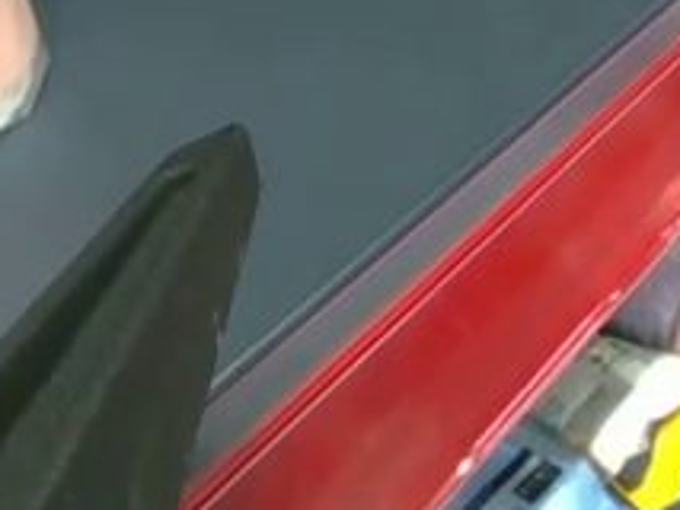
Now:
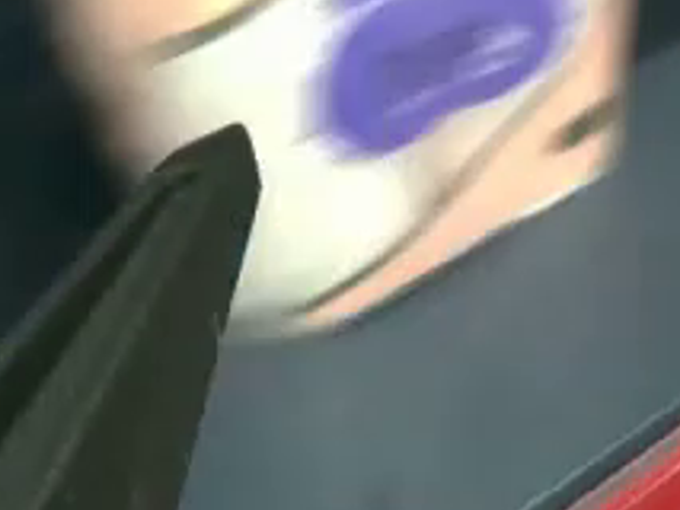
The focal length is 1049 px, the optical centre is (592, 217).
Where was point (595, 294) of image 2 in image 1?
[6, 298]
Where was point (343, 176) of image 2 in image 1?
out of view
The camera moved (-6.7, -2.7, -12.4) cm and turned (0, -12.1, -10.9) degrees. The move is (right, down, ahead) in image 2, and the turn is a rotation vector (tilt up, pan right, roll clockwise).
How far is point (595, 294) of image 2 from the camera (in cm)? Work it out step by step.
Same point in image 1: (6, 298)
Lens distortion: too large to triangulate
Depth by eye ~ 33.2 cm
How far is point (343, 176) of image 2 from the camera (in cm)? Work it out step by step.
Same point in image 1: out of view, so can't triangulate
Depth by eye ~ 29.6 cm
